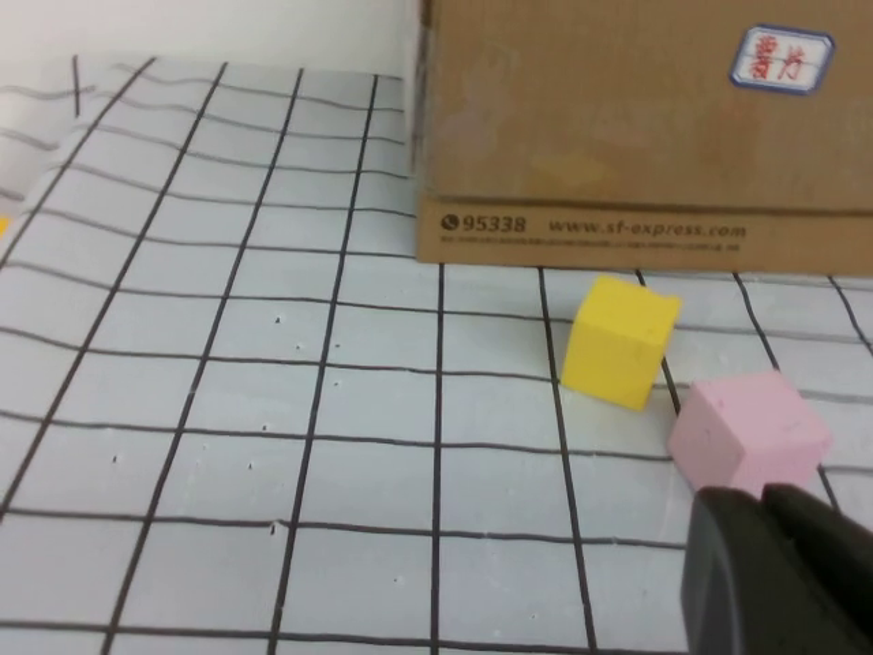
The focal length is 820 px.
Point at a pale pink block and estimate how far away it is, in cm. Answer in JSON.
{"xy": [746, 433], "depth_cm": 28.2}
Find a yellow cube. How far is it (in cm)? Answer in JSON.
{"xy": [622, 326], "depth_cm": 32.1}
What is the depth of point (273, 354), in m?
0.35
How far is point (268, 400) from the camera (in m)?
0.33
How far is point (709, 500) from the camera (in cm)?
10.6
